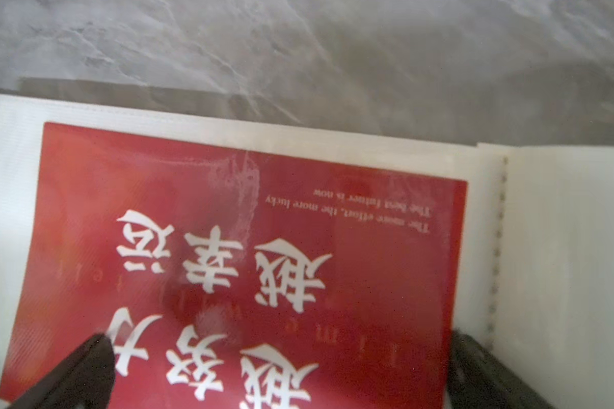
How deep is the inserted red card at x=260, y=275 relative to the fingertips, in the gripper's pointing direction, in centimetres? approximately 1.8 centimetres
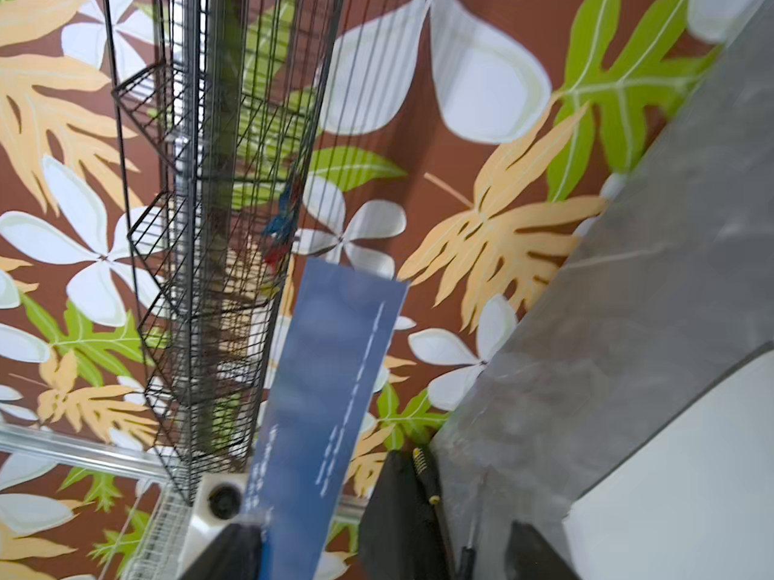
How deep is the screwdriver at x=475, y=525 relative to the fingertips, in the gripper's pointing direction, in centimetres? approximately 25.6 centimetres
